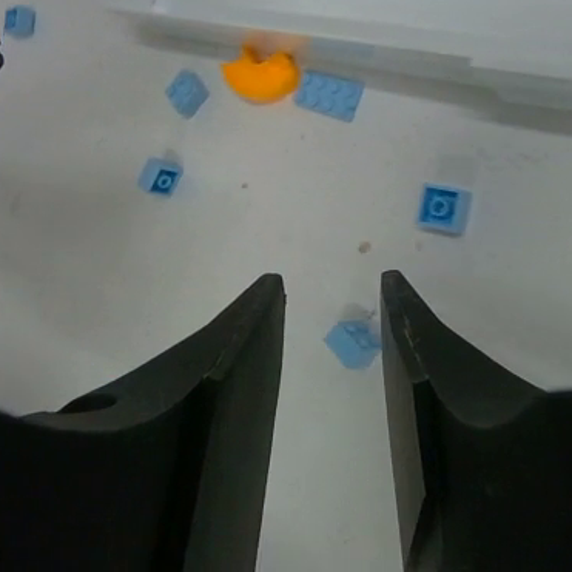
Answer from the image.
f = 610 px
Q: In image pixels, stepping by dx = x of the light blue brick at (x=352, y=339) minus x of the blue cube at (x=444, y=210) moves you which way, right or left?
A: left
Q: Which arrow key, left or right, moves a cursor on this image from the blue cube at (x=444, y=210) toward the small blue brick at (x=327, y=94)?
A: left
